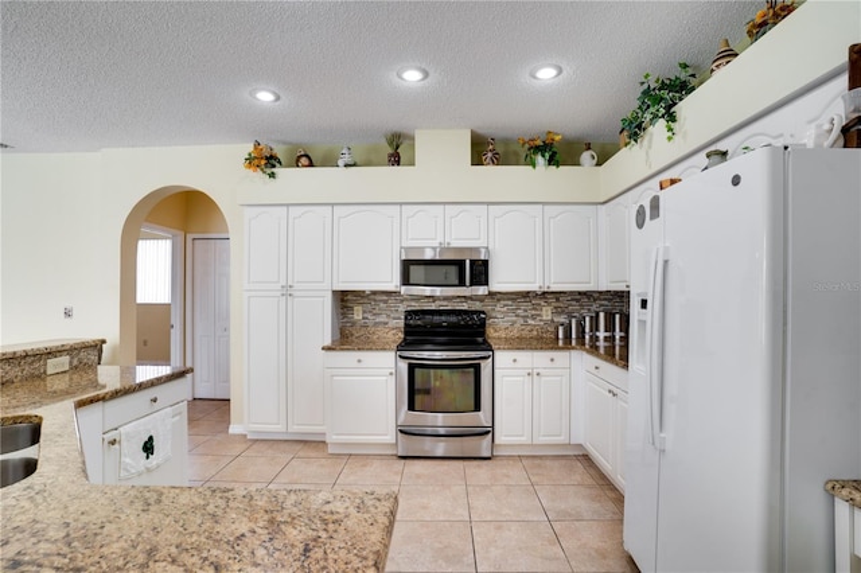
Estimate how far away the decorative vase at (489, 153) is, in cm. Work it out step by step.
Opposite edges: (490, 137), (490, 165)
Real span ≈ 24.3 cm
Span in the image = 165 - 137 = 28 px
Focal length ≈ 390 px
Depth = focal length * real span / span in the image = 390 * 24.3 / 28 = 338.5 cm
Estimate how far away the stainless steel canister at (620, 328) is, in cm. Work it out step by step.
Opposite edges: (621, 312), (620, 345)
Real span ≈ 29.1 cm
Span in the image = sqrt((621 - 620)^2 + (345 - 312)^2) = 33 px
Depth = focal length * real span / span in the image = 390 * 29.1 / 33 = 343.9 cm
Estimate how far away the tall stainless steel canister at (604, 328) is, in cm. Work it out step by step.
Opposite edges: (605, 311), (604, 342)
Real span ≈ 27.2 cm
Span in the image = sqrt((605 - 604)^2 + (342 - 311)^2) = 31 px
Depth = focal length * real span / span in the image = 390 * 27.2 / 31 = 342.2 cm
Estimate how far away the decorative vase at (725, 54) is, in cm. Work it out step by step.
Opposite edges: (710, 74), (738, 52)
Real span ≈ 17.4 cm
Span in the image = sqrt((738 - 710)^2 + (74 - 52)^2) = 36 px
Depth = focal length * real span / span in the image = 390 * 17.4 / 36 = 188.5 cm
